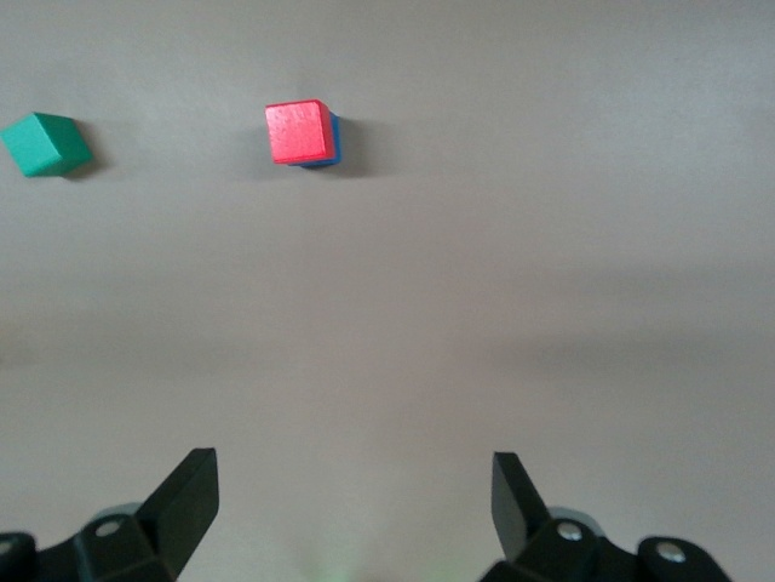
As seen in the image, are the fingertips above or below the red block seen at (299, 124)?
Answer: Below
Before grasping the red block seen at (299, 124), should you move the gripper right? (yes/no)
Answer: No
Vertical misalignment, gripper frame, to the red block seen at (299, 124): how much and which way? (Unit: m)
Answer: 0.179 up
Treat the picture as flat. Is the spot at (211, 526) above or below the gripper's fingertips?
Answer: Below
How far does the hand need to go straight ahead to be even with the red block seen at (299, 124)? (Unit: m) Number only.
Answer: 0.274
